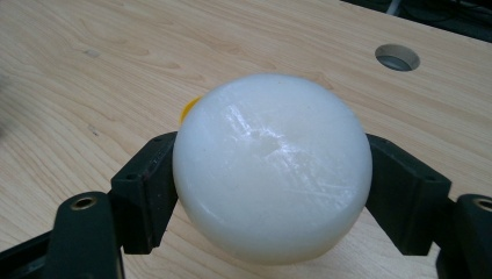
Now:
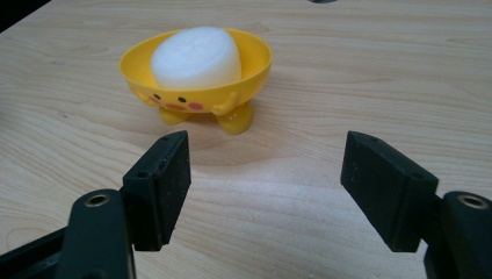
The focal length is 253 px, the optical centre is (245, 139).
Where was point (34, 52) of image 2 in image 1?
[64, 30]
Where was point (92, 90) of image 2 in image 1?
[128, 106]
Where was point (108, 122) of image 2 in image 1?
hidden
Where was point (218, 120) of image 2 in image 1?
hidden
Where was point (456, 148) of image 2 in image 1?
out of view
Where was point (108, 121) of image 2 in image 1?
hidden
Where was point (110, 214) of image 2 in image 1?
on the gripper
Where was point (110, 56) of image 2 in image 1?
[151, 64]
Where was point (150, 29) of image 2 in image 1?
[199, 41]
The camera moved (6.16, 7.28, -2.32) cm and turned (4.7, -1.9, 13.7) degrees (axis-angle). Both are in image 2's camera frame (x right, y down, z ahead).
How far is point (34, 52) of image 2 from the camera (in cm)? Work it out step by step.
In image 1: (64, 30)
Lens distortion: small
Corrected for the turn = (64, 30) rotated by (-4.7, 1.9, -13.7) degrees = (63, 98)
Disparity in y = 98 - 52 = 46 px
Pixels from centre = 98 - 139 = -41 px
Depth = (focal length * move down - pixels from centre * move ahead) / disparity = (253 * 7.28 - (-41) * (-2.32)) / 46 = (1841.84 - 95.12) / 46 = 1746.72 / 46 = 38.0 cm
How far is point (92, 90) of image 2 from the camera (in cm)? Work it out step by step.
In image 1: (128, 106)
Lens distortion: small
Corrected for the turn = (128, 106) rotated by (-4.7, 1.9, -13.7) degrees = (136, 154)
Disparity in y = 154 - 90 = 64 px
Pixels from centre = 154 - 139 = 15 px
Depth = (focal length * move down - pixels from centre * move ahead) / disparity = (253 * 7.28 - 15 * (-2.32)) / 64 = (1841.84 - (-34.8)) / 64 = 1876.64 / 64 = 29.3 cm
